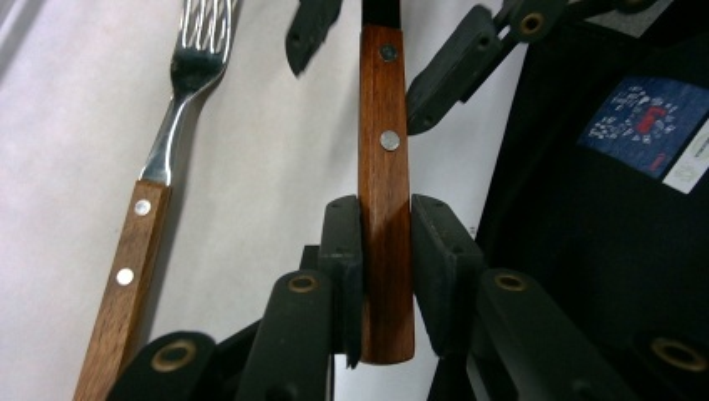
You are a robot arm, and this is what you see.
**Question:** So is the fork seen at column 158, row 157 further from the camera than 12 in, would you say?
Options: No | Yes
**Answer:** No

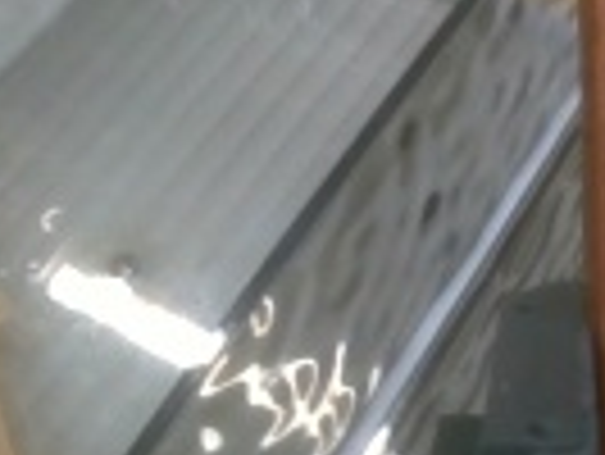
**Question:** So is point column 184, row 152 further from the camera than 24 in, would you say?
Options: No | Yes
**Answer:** No

